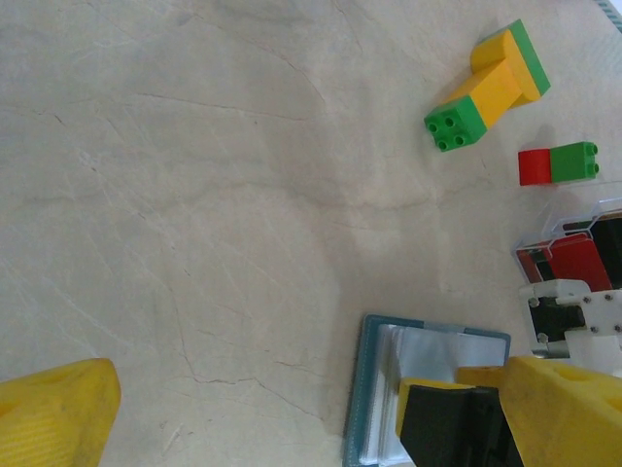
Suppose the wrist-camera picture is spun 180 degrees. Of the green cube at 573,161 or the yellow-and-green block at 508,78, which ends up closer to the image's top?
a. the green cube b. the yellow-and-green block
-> a.
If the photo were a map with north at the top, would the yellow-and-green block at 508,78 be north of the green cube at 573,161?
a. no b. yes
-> b.
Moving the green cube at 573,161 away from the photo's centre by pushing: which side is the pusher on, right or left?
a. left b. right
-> a.
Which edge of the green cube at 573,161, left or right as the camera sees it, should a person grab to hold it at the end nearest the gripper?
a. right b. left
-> b.
